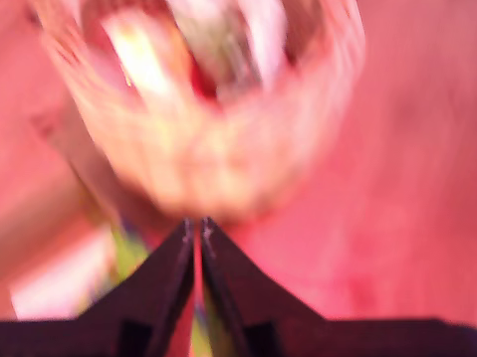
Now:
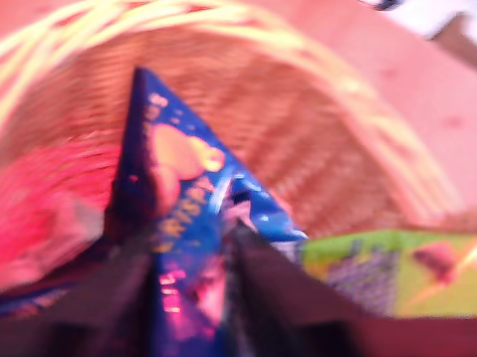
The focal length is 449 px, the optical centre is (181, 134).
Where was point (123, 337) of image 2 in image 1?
on the gripper
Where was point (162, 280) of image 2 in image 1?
moved
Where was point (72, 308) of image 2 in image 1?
on the gripper
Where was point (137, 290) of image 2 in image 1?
on the gripper
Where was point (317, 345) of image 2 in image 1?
on the gripper
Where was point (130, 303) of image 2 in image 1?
on the gripper
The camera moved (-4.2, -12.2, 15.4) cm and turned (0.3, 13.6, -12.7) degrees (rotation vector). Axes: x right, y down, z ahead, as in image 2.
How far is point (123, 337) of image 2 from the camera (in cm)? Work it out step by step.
Match in image 1: it moves with the camera, so can't triangulate
Depth by eye ≈ 8.9 cm
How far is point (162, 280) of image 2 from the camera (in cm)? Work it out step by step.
Match in image 1: it moved, so can't triangulate
Depth by eye ≈ 9.7 cm
